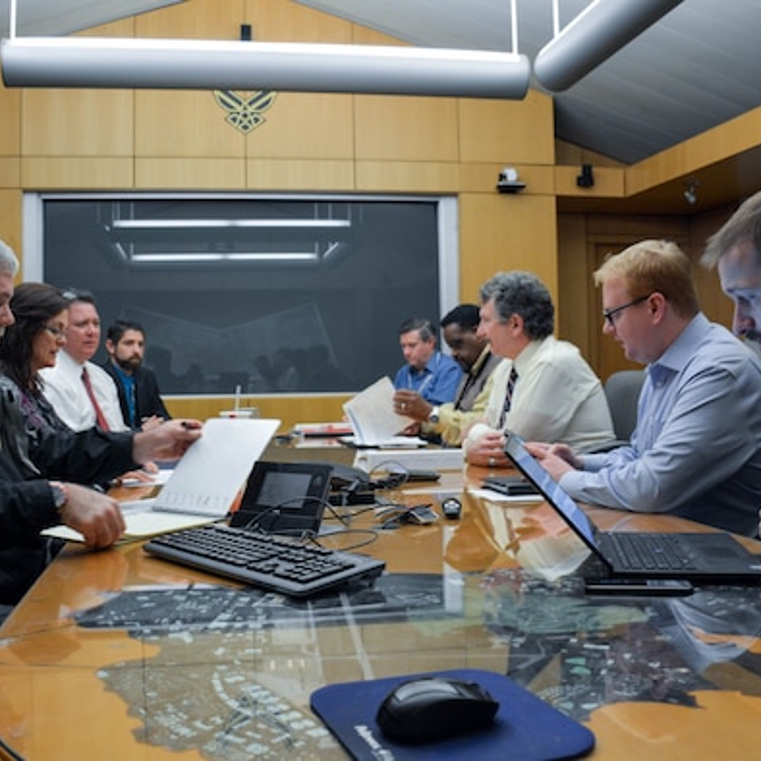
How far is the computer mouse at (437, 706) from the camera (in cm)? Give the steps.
Edges: (376, 725), (497, 701)
Physical span across the view: about 10.6 cm
Span in pixels = sqrt((497 - 376)^2 + (725 - 701)^2) = 123 px
Focal length: about 810 px
Distance = focal length * physical span / span in pixels = 810 * 10.6 / 123 = 69.8 cm
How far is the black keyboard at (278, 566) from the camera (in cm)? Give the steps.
Edges: (153, 537), (357, 582)
Physical span across the view: about 34.1 cm
Span in pixels = sqrt((357 - 153)^2 + (582 - 537)^2) = 209 px
Distance = focal length * physical span / span in pixels = 810 * 34.1 / 209 = 132.2 cm
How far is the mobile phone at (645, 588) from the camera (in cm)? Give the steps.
Edges: (584, 586), (694, 588)
Physical span across the view: about 15.8 cm
Span in pixels = sqrt((694 - 584)^2 + (588 - 586)^2) = 110 px
Distance = focal length * physical span / span in pixels = 810 * 15.8 / 110 = 116.3 cm
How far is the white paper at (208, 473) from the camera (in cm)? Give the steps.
Edges: (153, 509), (279, 421)
Physical span across the view: about 34.7 cm
Span in pixels = sqrt((279 - 153)^2 + (509 - 421)^2) = 154 px
Distance = focal length * physical span / span in pixels = 810 * 34.7 / 154 = 182.5 cm
